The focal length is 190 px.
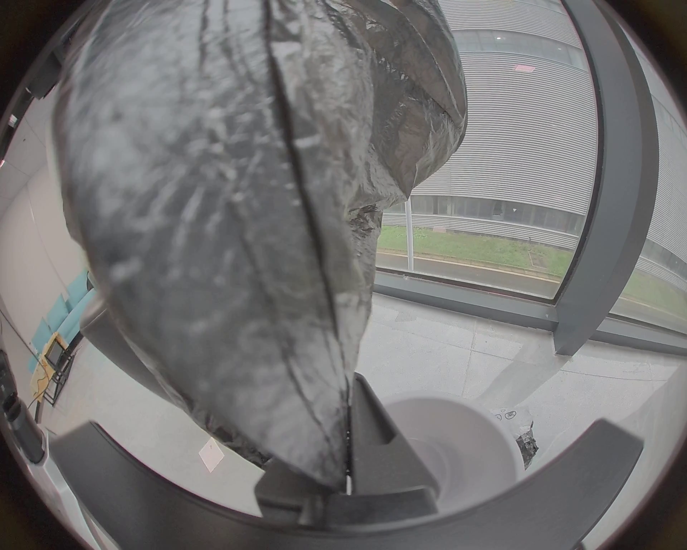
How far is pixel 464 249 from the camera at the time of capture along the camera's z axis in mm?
589

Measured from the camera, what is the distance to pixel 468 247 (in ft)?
1.936

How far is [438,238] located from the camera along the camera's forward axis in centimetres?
63.8
